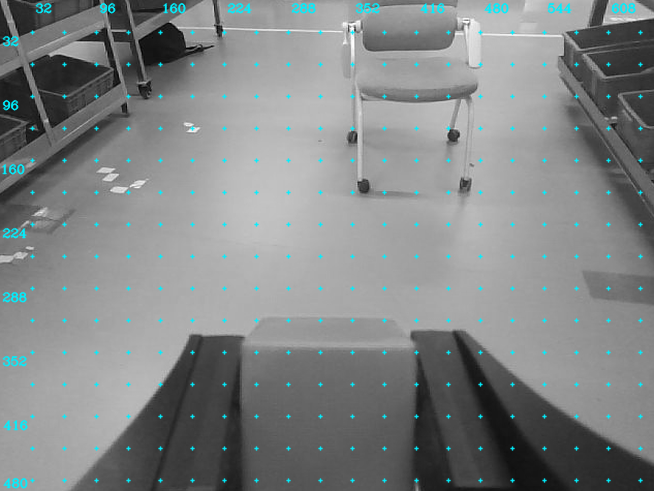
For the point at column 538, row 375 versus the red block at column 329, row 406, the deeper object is the point at column 538, row 375.
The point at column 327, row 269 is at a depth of one hundred sixty-nine centimetres.
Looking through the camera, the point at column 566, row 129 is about two hundred forty centimetres away.
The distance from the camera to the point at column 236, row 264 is one hundred seventy-three centimetres.
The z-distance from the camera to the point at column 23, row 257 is one hundred eighty-two centimetres.
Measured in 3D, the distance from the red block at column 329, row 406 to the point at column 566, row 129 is two hundred sixty-two centimetres.
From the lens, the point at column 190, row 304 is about one hundred fifty-nine centimetres away.
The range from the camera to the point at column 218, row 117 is two hundred seventy-two centimetres.
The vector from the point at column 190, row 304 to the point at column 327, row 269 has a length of forty-four centimetres.
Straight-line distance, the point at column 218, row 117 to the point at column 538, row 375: two hundred five centimetres.
